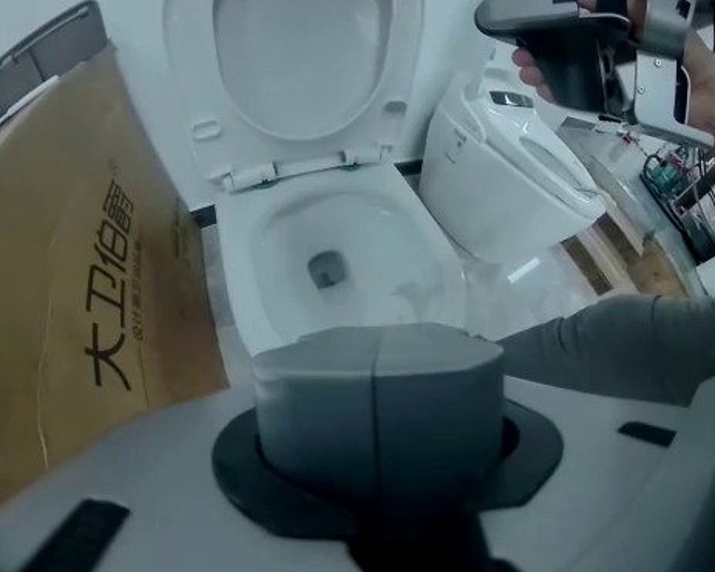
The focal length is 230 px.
So how much further back is pixel (477, 254) than pixel (277, 95), then (cm)? Leave out the unit. 58.9
Say the depth of pixel (477, 245). Report lengths in cm. Leave out the unit. 80.8
Depth ordering question: pixel (601, 248) in front of pixel (548, 243) relative to the camera? no
How far is pixel (257, 110) from where the picture was taken (cm)? Leave out the unit. 26.4
Estimate the camera's range to pixel (491, 296). Report lengths in cm. Leave out the unit. 80.6
How far would I have to move to get from pixel (277, 95) to pixel (548, 243) in a straight line (cm)? Leave out the unit. 83.7
How far does pixel (477, 245) sit from pixel (491, 296) (cm)? Leave out the unit. 20.4
